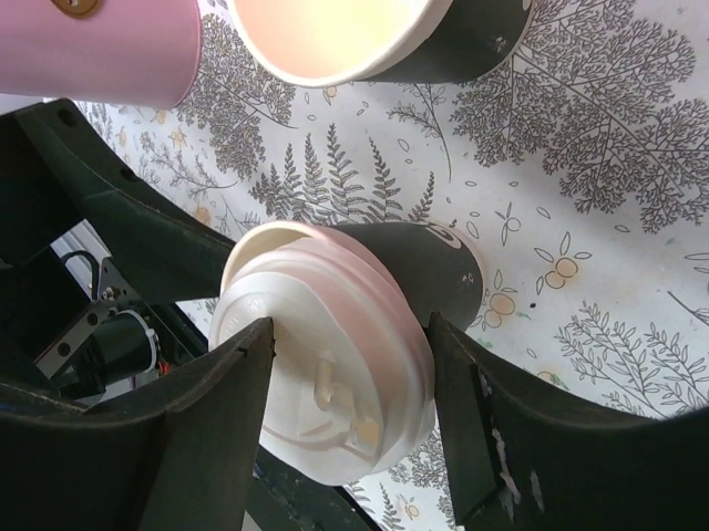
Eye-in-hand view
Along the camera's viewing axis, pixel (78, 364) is 14 in out.
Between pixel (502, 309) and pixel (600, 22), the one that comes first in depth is pixel (600, 22).
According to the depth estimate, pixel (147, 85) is 12 in from the camera.
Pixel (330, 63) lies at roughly 5 in from the camera.
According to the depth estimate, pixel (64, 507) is 2 in from the camera.
